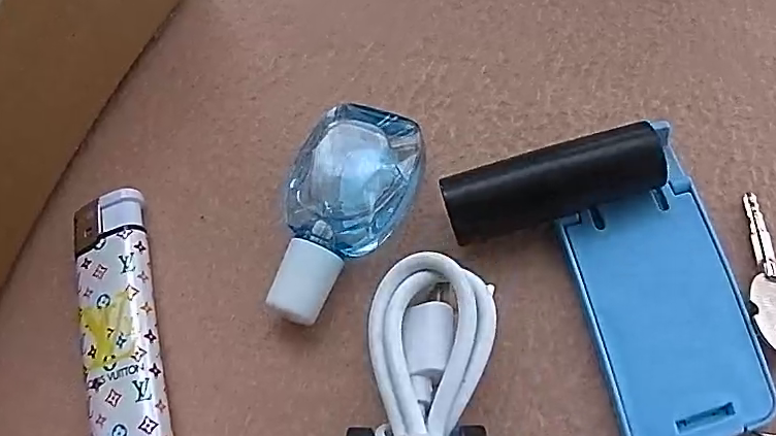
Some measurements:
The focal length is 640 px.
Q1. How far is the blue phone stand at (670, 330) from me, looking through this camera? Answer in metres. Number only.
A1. 0.132

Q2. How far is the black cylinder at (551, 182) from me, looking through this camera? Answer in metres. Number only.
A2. 0.139

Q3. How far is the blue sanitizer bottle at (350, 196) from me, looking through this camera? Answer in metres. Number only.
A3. 0.146

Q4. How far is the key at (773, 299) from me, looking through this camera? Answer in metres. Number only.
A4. 0.132

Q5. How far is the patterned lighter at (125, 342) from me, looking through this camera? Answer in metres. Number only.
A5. 0.146

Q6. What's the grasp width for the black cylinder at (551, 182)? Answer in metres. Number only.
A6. 0.017

